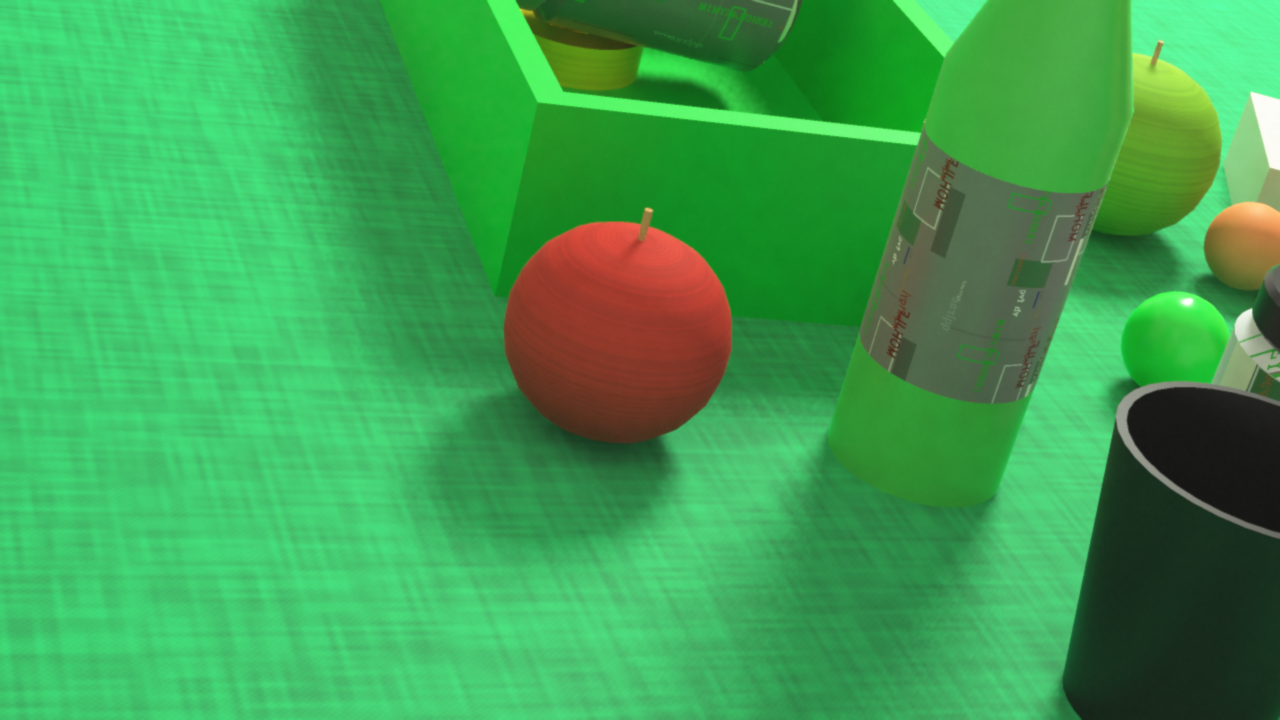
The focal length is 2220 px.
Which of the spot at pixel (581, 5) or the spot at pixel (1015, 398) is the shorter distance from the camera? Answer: The spot at pixel (1015, 398).
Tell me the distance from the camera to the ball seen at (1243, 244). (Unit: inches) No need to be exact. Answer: About 36 inches.
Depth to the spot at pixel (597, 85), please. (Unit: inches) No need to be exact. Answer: About 38 inches.
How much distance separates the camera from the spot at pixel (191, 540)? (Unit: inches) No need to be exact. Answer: About 24 inches.
